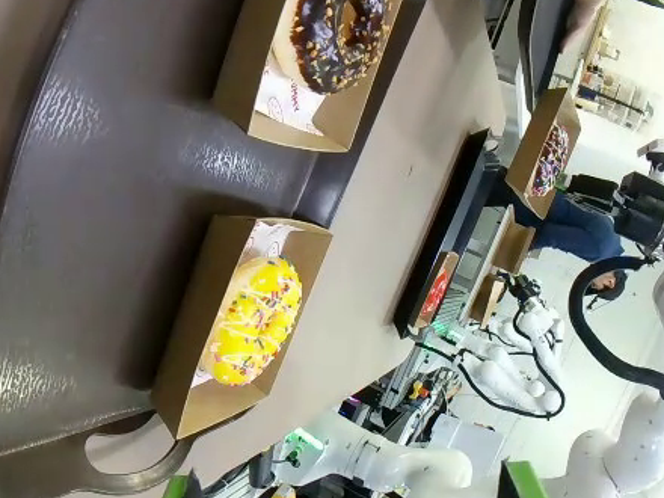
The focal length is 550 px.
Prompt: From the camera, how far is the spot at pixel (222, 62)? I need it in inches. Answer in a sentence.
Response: The spot at pixel (222, 62) is at a depth of 11.0 in.

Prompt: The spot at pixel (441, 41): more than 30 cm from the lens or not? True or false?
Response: True

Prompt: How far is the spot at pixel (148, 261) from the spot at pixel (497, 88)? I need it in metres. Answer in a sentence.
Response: A straight line from the spot at pixel (148, 261) to the spot at pixel (497, 88) would be 0.860 m long.

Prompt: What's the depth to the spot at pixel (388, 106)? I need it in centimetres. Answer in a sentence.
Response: In camera coordinates, the spot at pixel (388, 106) has a depth of 52.3 cm.

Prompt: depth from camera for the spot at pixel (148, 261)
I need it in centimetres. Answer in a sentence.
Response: The camera sees the spot at pixel (148, 261) at a depth of 29.1 cm.

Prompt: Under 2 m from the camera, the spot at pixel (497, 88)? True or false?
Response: True

